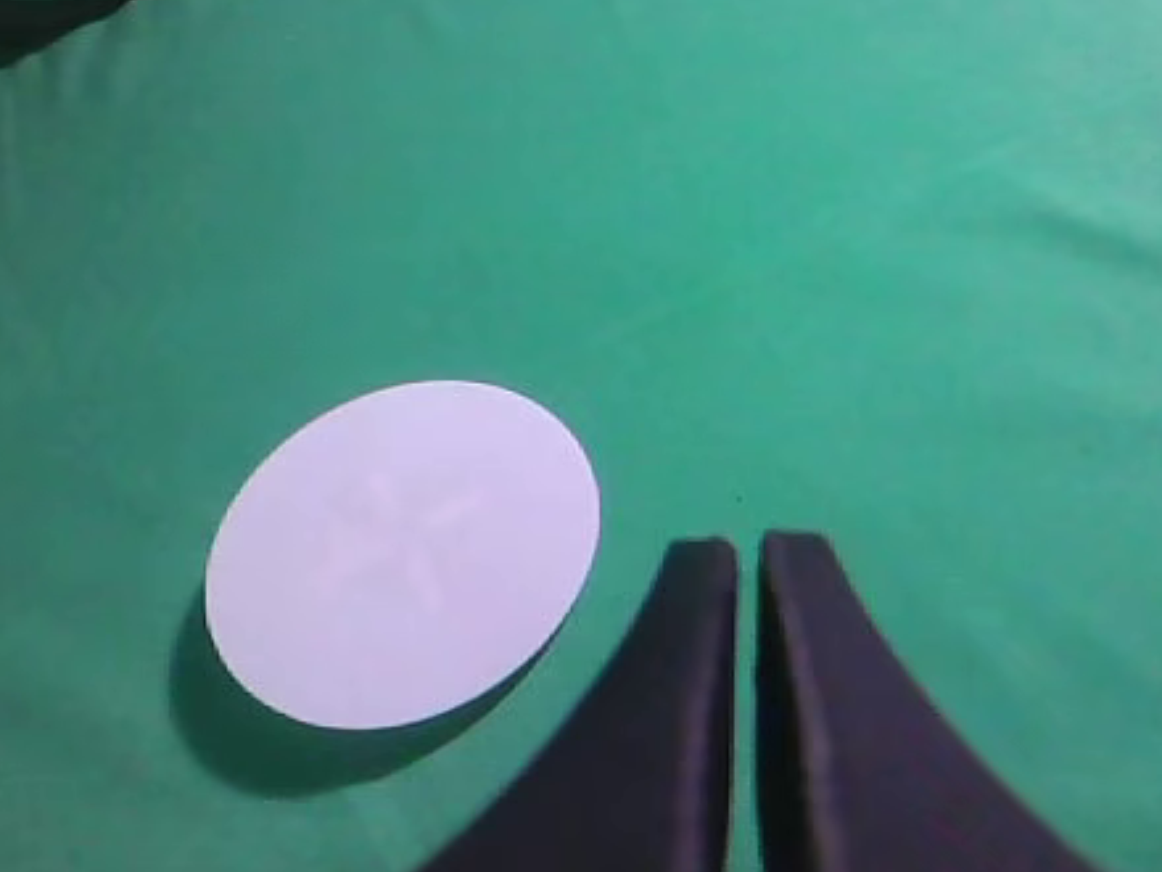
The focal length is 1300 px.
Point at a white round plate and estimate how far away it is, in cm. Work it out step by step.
Position in the image: (405, 550)
Edge pixels: (215, 649), (588, 463)
Apparent size = √((588 − 215)² + (649 − 463)²) = 417 px
Actual size ≈ 11.8 cm
Distance = focal length × actual size / apparent size = 1300 × 11.8 / 417 = 36.8 cm
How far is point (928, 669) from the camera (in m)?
0.335
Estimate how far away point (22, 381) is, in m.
0.496
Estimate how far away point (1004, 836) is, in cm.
7.3
